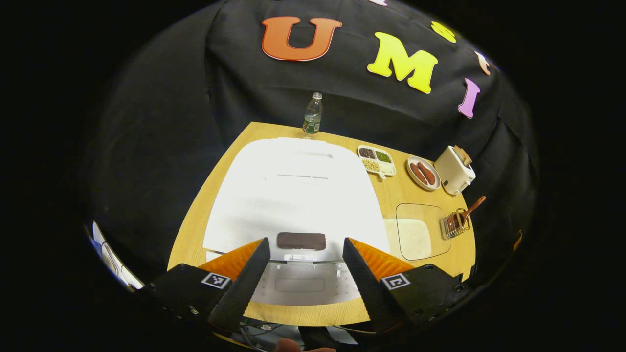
How far away from the viewer does the point at (215,142) sit? ~65.5 centimetres
How far away from the viewer does the point at (380,73) sit? ~44.3 centimetres
How far away from the viewer does the point at (390,190) sit? ~44.8 centimetres
